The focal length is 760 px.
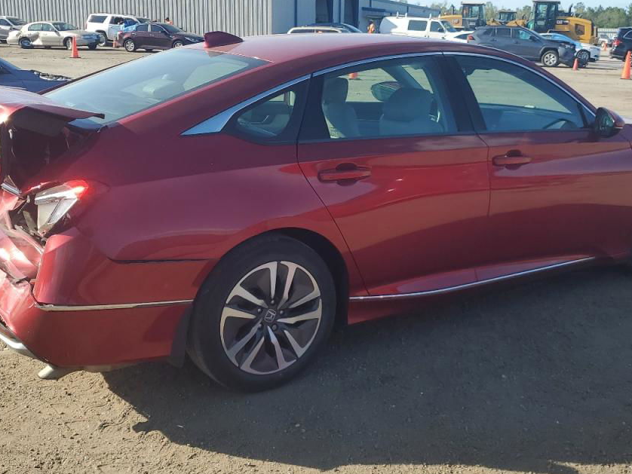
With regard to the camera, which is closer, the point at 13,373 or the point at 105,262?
the point at 105,262

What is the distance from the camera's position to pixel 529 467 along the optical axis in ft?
9.84

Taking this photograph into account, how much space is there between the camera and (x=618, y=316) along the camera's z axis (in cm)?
444

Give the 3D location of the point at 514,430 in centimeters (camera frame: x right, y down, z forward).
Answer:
(85, 83, 325)

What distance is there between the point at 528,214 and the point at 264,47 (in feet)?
5.61

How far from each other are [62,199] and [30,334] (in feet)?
1.77

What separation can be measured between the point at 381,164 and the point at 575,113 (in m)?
1.62

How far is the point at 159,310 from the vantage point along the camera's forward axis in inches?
122

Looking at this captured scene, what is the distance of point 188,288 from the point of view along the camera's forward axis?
312 centimetres

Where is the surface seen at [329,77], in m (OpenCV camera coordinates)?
(0.07, -0.78, 3.65)

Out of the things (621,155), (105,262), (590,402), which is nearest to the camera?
(105,262)

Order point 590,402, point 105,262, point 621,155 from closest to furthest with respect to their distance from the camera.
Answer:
point 105,262
point 590,402
point 621,155

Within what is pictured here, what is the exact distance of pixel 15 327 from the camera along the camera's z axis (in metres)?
3.02

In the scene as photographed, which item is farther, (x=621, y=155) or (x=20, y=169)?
(x=621, y=155)

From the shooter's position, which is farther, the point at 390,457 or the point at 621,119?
the point at 621,119

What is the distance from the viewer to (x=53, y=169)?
302 cm

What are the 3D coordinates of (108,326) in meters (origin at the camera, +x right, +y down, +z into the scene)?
(-0.82, 0.35, 3.02)

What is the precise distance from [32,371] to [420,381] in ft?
6.14

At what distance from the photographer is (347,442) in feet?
10.3

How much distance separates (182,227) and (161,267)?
18 cm

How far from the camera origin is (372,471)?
295cm

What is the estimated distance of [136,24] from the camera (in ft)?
121

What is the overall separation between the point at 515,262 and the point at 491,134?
0.74 meters
